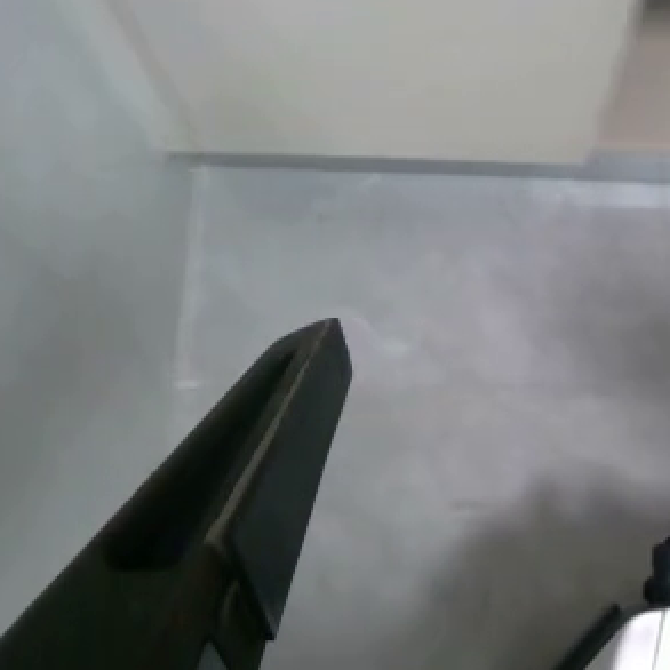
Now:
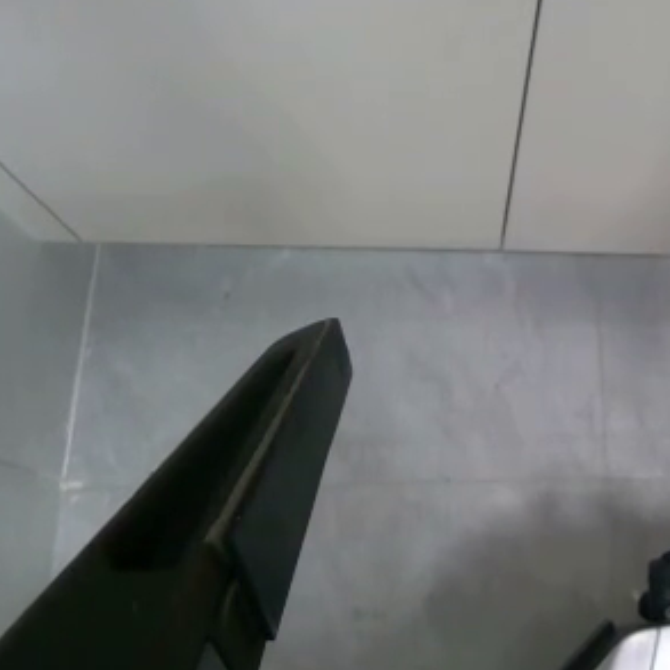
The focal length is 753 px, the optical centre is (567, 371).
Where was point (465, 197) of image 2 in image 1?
[564, 109]
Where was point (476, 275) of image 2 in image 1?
[550, 203]
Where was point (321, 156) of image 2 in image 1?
[446, 59]
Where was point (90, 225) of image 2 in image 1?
[220, 130]
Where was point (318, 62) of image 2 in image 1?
out of view
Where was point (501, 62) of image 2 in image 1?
out of view
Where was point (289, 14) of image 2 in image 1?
out of view
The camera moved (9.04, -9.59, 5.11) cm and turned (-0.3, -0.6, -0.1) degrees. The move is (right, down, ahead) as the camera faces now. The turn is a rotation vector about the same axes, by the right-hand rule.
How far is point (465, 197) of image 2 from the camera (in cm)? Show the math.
Match in image 1: (564, 109)
Lens distortion: small
With the camera's turn undone = (564, 109) rotated by (0.3, 0.6, 0.1) degrees = (572, 105)
Parallax in x = 572 - 465 = 107 px
Pixels from centre = 572 - 567 = 5 px
Depth = (focal length × move right - pixels from centre × move ahead) / parallax = (753 × 9.04 - 5 × 5.11) / 107 = (6807.12 - 25.55) / 107 = 6781.57 / 107 = 63.4 cm
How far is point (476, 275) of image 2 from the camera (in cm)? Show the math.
Match in image 1: (550, 203)
Lens distortion: small
With the camera's turn undone = (550, 203) rotated by (0.3, 0.6, 0.1) degrees = (558, 199)
Parallax in x = 558 - 476 = 82 px
Pixels from centre = 558 - 567 = -9 px
Depth = (focal length × move right - pixels from centre × move ahead) / parallax = (753 × 9.04 - (-9) × 5.11) / 82 = (6807.12 - (-45.99)) / 82 = 6853.11 / 82 = 83.6 cm
